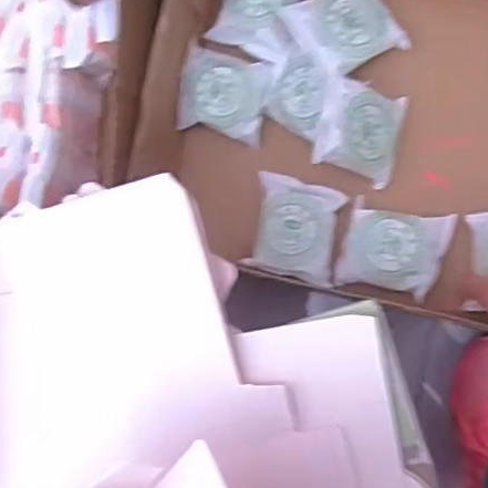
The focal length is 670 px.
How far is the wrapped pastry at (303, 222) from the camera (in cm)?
61.0
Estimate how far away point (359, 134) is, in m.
0.582
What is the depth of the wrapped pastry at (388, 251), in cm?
59.6
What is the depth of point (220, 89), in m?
0.615
